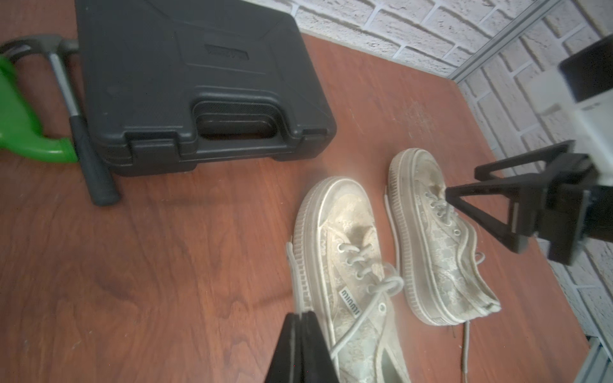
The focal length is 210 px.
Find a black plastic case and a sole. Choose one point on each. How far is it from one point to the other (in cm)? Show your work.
Black plastic case: at (203, 86), depth ≈ 20.0 cm
Sole: at (422, 296), depth ≈ 28.0 cm
Gap in the image plane ≈ 33.0 cm
Depth gap = 28.0 - 20.0 = 8.0 cm
Total distance = sqrt(gap in the image plane^2 + depth gap^2) = sqrt(33.0^2 + 8.0^2) = 34.0 cm
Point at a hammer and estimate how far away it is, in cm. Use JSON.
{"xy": [49, 45], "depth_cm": 20.1}
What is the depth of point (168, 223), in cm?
21.0
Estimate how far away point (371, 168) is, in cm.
36.1
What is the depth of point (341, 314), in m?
0.194
